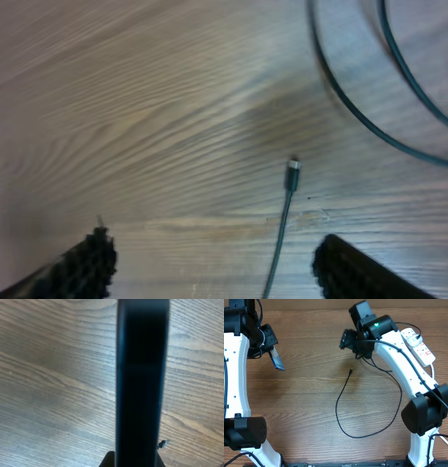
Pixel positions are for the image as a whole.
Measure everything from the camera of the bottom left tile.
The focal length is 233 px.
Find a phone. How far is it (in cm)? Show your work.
Position in the image: (141, 374)
Edges: (116, 390), (162, 392)
Apparent size = √((162 - 116)² + (392 - 390)²) = 46 px
True size ≈ 1.0 cm
Depth = focal length · true size / apparent size = 233 · 1.0 / 46 = 5.1 cm
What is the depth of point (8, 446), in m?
0.336
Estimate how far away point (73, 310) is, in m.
0.318
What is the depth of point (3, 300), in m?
0.302
